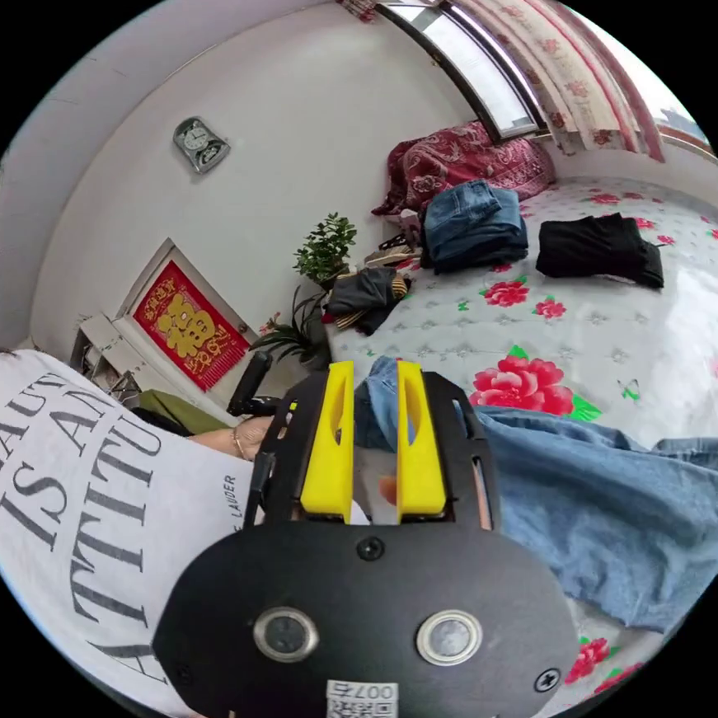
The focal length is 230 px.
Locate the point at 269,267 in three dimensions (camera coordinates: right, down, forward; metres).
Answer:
(-0.570, -0.589, 1.358)

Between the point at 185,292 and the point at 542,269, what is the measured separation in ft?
6.73

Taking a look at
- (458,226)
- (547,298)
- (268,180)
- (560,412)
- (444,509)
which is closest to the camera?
(444,509)

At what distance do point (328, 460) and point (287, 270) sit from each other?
1.52 metres

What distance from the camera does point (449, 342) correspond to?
52.3 centimetres

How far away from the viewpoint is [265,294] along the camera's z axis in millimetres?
1422

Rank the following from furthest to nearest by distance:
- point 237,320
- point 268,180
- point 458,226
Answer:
point 237,320 > point 268,180 > point 458,226

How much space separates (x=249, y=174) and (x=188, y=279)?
2.852ft

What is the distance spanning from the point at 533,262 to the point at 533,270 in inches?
2.11

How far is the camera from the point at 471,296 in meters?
0.61

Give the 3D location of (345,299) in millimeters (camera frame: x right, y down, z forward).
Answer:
(-49, -218, 830)

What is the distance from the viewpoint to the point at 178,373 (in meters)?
1.63

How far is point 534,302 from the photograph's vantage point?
0.45m

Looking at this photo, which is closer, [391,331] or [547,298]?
[547,298]

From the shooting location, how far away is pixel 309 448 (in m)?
0.07

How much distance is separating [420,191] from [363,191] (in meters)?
0.41

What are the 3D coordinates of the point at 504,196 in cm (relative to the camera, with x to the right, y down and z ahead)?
(45.3, -51.3, 53.3)

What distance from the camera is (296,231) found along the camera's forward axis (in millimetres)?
1302

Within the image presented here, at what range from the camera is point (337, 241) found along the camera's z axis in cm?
103.3

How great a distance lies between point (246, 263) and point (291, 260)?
0.29m

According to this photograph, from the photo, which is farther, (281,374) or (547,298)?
(281,374)

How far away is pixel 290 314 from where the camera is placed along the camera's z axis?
58.31 inches

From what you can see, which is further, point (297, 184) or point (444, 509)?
point (297, 184)
